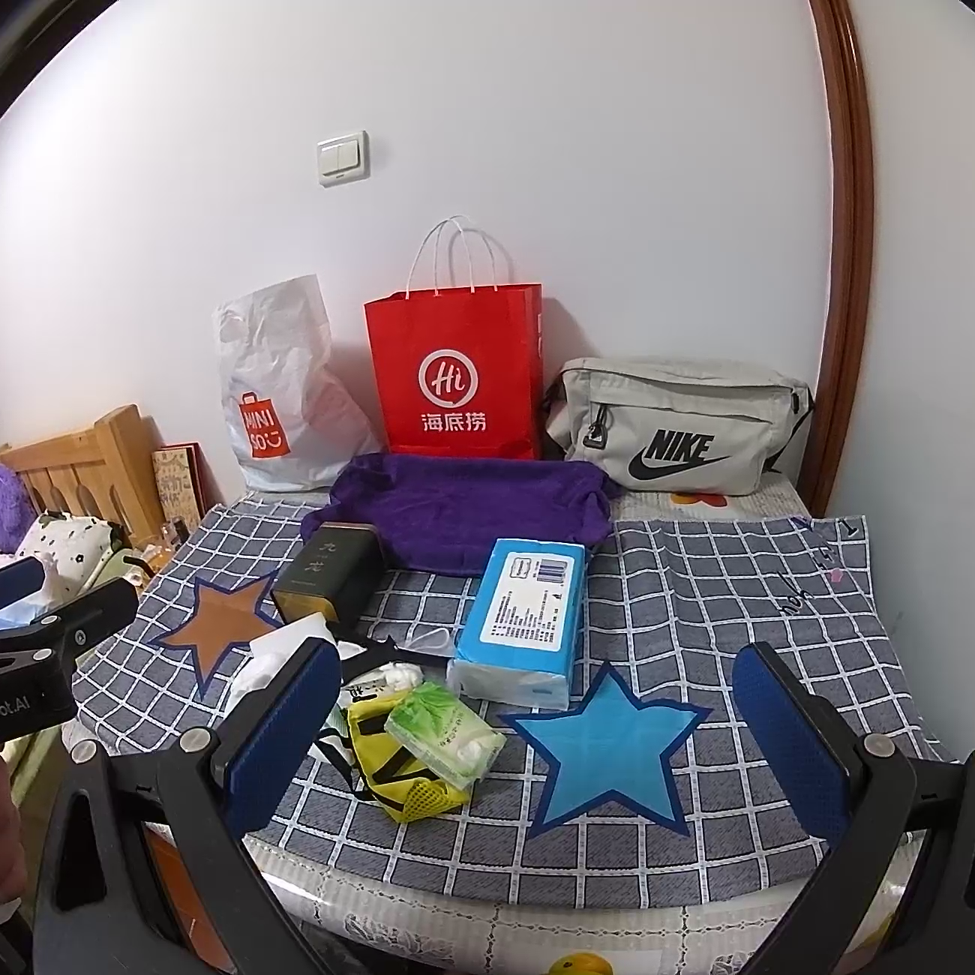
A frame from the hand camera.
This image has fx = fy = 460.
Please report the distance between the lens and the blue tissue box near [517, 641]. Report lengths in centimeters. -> Looks like 35.3cm.
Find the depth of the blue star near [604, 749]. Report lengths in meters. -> Around 0.322m.
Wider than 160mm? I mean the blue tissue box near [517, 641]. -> No.
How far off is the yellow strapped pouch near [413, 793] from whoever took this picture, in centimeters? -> That's 26.9cm.
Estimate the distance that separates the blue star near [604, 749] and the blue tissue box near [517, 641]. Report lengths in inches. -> 4.4in
